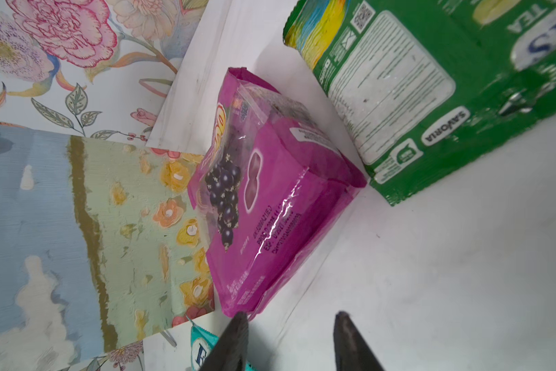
Suppose you tipped the photo onto its side so its top edge faced right. Which of the green packet at column 441, row 77 or the purple packet at column 275, row 182 would sit nearer the left edge?
A: the purple packet
B: the green packet
A
Suppose a tracker confused the two and placed the purple packet at column 275, row 182 at the green packet at column 441, row 77's location. In the image, is its error toward the right or left?
A: right
B: left
A
Counting items across the picture from one side, which side, right or left, should you count from for the green packet at column 441, row 77 to be counted before the purple packet at column 275, row 182?
A: right
B: left
A
